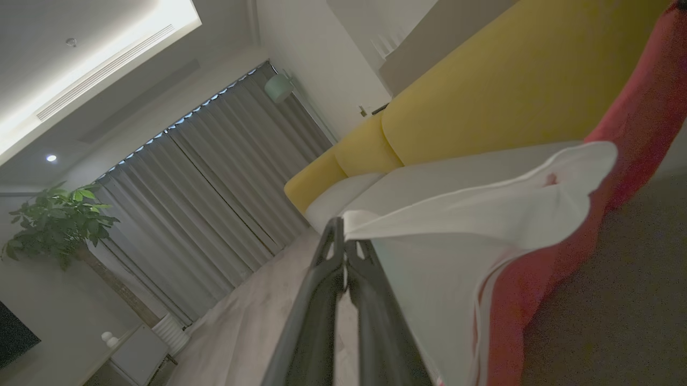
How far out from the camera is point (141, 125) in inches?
118.82

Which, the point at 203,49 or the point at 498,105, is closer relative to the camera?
the point at 498,105

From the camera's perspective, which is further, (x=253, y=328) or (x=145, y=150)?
(x=145, y=150)

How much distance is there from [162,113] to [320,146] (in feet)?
6.366

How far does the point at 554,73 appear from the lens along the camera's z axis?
602 millimetres

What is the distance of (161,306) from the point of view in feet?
9.984

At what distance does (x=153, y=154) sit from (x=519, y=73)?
144.32 inches

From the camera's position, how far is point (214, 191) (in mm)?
3279

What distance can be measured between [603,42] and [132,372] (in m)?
2.871

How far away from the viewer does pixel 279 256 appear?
3.241m

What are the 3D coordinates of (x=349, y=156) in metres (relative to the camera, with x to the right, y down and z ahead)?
(0.054, -0.417, 2.288)

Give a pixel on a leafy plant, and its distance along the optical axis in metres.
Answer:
(58, 219), 2.091 metres

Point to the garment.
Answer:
(528,278)

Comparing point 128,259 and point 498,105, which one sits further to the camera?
point 128,259

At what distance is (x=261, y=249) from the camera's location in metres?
3.447

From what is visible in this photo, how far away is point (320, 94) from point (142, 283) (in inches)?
120.12

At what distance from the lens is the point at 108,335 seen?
2.065 meters

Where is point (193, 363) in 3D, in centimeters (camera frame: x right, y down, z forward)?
(-118.3, 126.6, 202.6)

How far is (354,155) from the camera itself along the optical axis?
2133 mm
